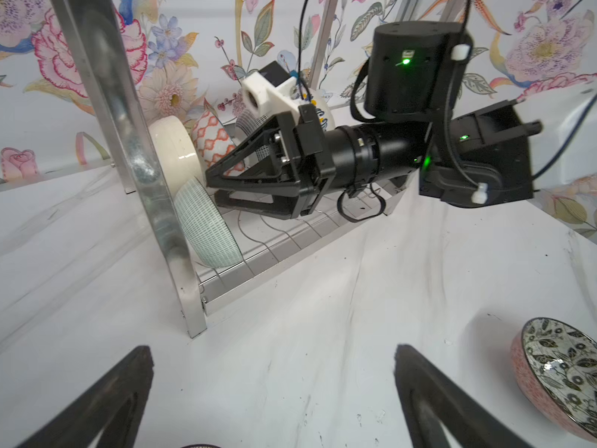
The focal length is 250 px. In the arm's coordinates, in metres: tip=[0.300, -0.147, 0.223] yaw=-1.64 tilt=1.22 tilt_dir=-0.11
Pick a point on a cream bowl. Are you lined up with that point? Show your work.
Cream bowl: at (175, 151)
Spot straight below the gripper: (248, 430)
Error right in the image ~ -0.111 m
Error up in the image ~ 0.243 m
Image right, in the arm's axes = (cos(yaw), sin(yaw)) = (cos(-1.64), sin(-1.64)) = (-0.069, -0.998)
Image up, in the arm's axes = (-sin(yaw), cos(yaw)) = (0.998, -0.069)
Move = error right * image right + error up * image up = -0.111 * (-0.069, -0.998) + 0.243 * (0.998, -0.069) = (0.250, 0.094) m
Target = tip + move = (0.300, -0.147) + (0.250, 0.094) = (0.550, -0.053) m
Distance to move = sqrt(0.250**2 + 0.094**2) = 0.267 m
Lined up (within 0.02 m)? 0.267 >= 0.02, so no
